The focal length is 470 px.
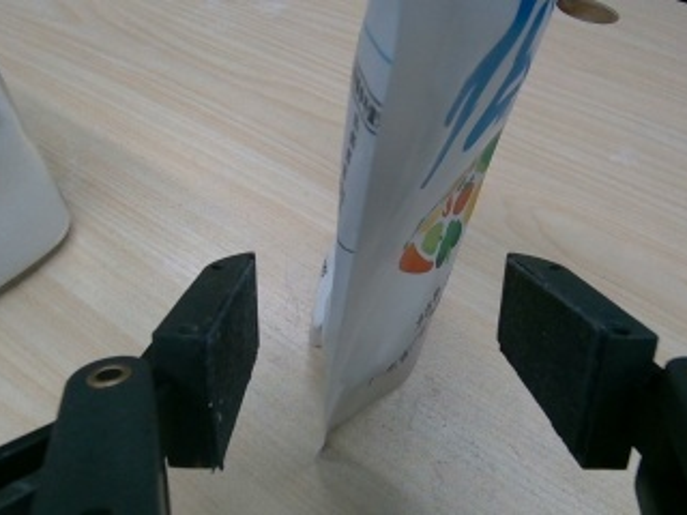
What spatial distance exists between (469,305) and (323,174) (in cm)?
8.9

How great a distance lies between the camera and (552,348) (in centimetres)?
8.3

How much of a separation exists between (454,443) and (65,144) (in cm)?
20.8

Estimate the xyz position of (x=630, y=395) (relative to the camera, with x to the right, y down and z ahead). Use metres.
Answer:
(0.044, 0.021, 0.072)

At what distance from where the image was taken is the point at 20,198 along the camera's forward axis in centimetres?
15.5

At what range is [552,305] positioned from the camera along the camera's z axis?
0.083 m

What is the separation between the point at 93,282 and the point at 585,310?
16.0cm

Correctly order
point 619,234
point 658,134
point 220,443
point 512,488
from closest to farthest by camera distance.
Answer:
point 220,443, point 512,488, point 619,234, point 658,134

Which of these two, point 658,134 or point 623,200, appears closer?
point 623,200

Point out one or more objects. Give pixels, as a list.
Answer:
- upright white pouch (424, 202)

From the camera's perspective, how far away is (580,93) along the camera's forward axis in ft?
0.936

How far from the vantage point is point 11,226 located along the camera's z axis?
0.511 ft

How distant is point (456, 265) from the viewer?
0.188 metres

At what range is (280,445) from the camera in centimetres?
14.0

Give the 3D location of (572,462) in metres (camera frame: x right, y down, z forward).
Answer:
(0.071, 0.064, 0.145)

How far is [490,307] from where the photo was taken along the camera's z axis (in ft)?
0.582

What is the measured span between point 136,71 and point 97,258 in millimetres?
132

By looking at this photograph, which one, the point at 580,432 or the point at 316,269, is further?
the point at 316,269
